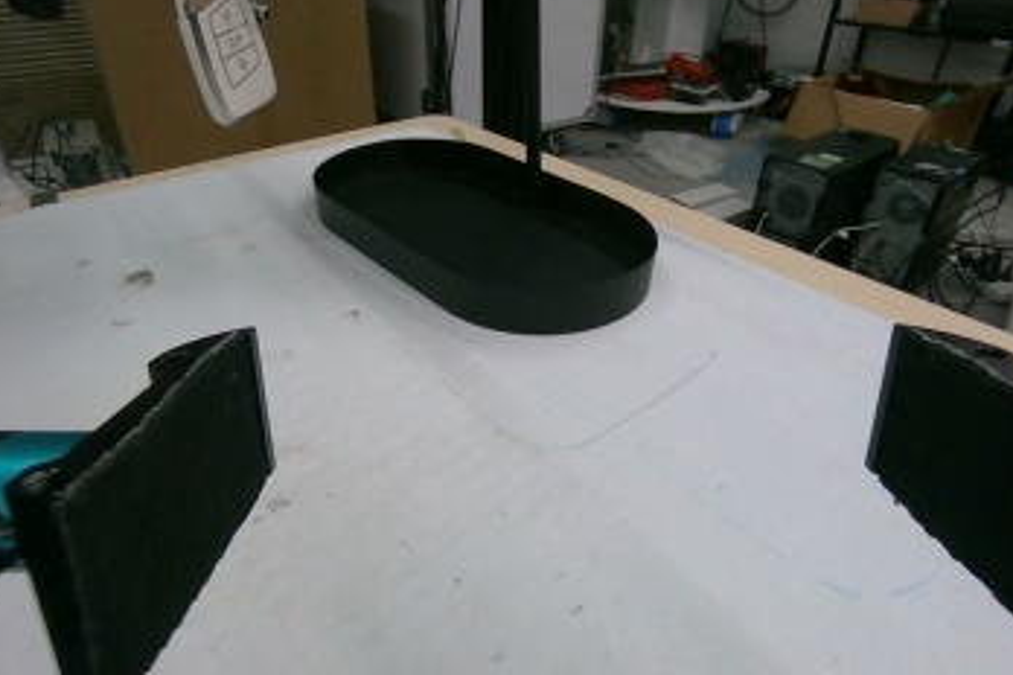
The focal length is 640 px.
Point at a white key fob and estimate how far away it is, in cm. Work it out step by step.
Position in the image: (228, 39)
Endpoints: (189, 54), (264, 42)
Span in the image = √((264 − 189)² + (54 − 42)²) = 76 px
Real span ≈ 3.7 cm
Distance from the camera = focal length × real span / span in the image = 640 × 3.7 / 76 = 31.2 cm
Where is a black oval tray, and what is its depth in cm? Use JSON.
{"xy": [534, 266], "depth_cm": 43.3}
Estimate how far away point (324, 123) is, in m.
2.14
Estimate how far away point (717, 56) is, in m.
3.23
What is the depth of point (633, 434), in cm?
29.7
